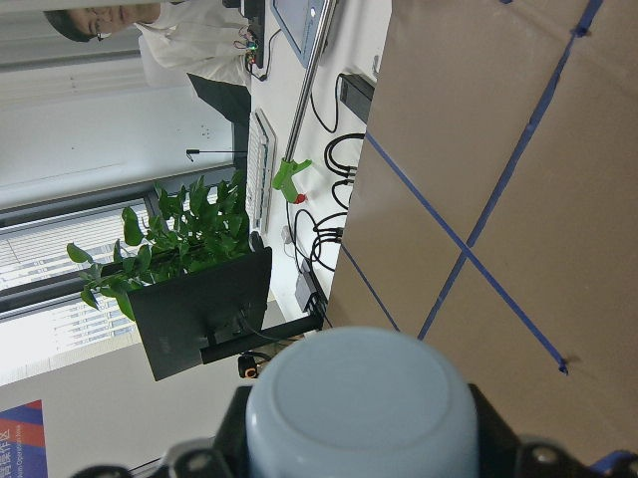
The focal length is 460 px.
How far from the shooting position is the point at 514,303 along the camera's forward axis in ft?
1.59

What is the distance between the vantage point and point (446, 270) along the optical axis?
58.0 cm

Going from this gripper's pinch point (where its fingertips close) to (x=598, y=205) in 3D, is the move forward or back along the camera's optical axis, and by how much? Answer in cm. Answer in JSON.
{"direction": "forward", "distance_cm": 21.3}

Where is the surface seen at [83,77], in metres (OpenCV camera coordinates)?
(-1.654, -1.127, 3.215)

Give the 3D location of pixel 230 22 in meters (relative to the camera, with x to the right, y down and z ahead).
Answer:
(-0.283, -0.681, 1.454)

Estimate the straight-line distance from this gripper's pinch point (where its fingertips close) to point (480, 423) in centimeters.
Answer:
4.8

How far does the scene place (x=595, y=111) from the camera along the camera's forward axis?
13.97 inches

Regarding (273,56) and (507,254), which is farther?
(273,56)

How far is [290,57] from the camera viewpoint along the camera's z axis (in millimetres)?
1010

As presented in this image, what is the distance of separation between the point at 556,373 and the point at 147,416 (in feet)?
7.64

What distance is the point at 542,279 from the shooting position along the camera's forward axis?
0.45m

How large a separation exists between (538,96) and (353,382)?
1.198ft

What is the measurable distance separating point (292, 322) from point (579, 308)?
0.87 metres

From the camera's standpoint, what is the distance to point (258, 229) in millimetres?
1576

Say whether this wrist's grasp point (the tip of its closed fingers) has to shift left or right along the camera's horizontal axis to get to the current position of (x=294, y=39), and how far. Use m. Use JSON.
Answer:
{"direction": "left", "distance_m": 0.064}

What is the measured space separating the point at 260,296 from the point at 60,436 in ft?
5.78

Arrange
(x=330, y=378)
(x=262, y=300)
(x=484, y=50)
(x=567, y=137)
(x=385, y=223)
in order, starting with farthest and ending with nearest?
(x=262, y=300), (x=385, y=223), (x=484, y=50), (x=567, y=137), (x=330, y=378)

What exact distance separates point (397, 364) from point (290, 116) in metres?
1.03

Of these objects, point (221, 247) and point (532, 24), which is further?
point (221, 247)

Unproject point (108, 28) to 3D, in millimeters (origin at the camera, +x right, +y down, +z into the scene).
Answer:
(-613, -607, 1329)

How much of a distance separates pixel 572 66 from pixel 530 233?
0.504 ft

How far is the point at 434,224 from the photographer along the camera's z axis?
22.72 inches

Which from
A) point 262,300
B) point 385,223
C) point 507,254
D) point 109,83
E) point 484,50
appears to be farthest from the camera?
point 109,83

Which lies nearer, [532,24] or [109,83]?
[532,24]

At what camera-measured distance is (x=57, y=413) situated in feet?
7.60

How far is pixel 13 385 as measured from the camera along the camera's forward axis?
2391mm

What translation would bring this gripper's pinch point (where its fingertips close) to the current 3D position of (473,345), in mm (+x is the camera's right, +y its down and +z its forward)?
(175, 73, 410)
